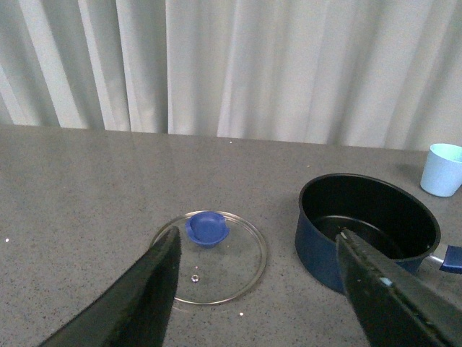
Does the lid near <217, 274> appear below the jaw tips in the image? yes
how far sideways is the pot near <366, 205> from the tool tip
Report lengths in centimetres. 20.3 cm right
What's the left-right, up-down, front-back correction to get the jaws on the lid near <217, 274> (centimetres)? 2.6 cm left, 23.0 cm down and 18.7 cm forward
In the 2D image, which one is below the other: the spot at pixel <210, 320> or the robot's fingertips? the spot at pixel <210, 320>
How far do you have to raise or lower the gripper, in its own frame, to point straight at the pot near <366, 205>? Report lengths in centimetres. 19.2 cm down
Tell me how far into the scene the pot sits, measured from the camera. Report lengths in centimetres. 44.7 cm
